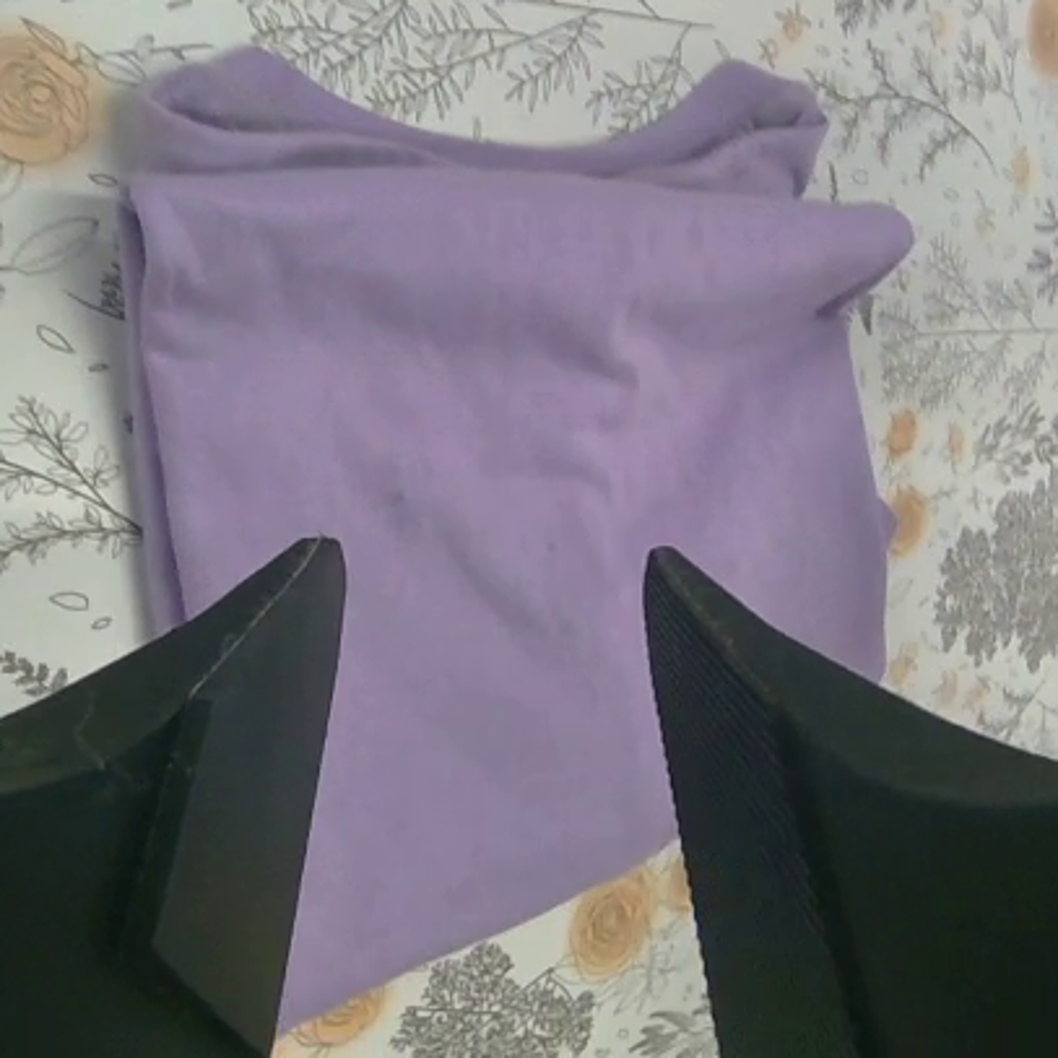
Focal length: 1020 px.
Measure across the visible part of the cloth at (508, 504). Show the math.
Actual size ≈ 22.5 cm
Endpoints: (497, 929), (518, 147)
Size in the image = √((518 - 497)² + (929 - 147)²) = 782 px
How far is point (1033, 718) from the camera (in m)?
0.53
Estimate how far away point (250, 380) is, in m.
0.24
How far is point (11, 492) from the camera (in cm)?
22.1
